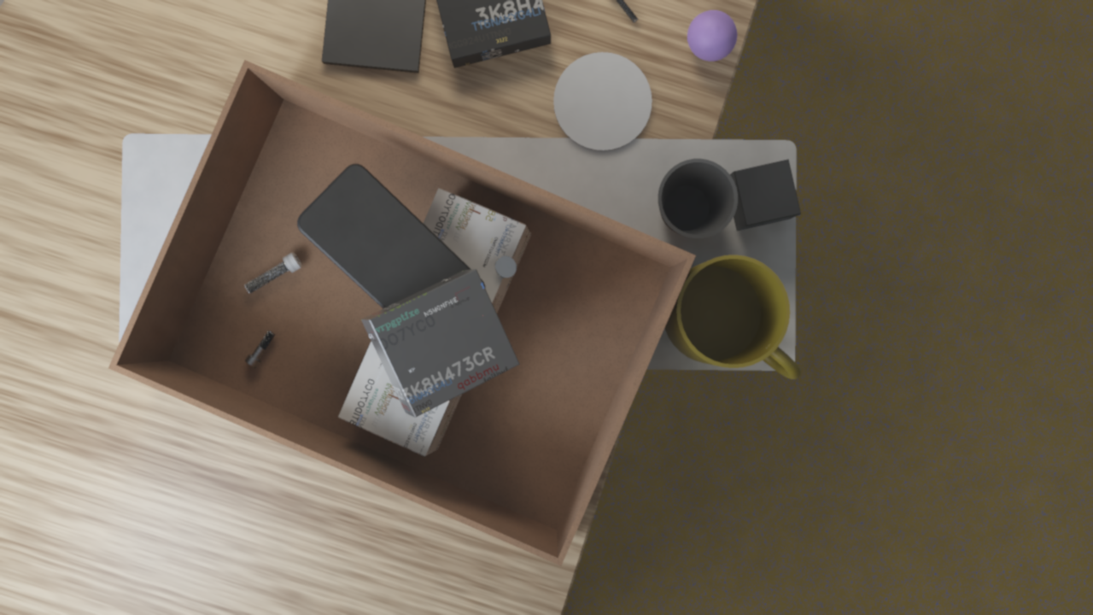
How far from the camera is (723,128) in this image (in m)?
1.652

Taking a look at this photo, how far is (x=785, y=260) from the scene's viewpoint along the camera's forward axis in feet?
3.158

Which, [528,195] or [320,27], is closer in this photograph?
[528,195]

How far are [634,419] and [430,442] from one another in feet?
2.593

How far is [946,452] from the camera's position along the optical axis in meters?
1.643

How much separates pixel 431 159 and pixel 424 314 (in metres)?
0.165

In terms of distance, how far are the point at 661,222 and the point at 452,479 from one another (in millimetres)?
291

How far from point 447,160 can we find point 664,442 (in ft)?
2.842

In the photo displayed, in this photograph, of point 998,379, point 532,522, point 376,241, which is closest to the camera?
point 376,241

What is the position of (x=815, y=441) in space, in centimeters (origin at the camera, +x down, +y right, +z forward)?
(20.1, 40.4, 164.3)

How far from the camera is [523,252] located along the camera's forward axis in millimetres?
959

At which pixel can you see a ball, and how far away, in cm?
[712,35], 92.4 cm

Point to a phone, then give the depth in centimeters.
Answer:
(376, 238), 86.3 centimeters

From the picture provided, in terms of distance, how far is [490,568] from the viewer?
3.140 feet

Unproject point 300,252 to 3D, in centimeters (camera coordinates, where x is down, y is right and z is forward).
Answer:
(-4.8, -21.6, 95.9)

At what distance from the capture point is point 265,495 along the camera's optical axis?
958 millimetres

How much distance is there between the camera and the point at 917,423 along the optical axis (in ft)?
5.392

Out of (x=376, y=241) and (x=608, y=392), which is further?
(x=608, y=392)

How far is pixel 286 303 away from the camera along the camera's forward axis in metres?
0.958
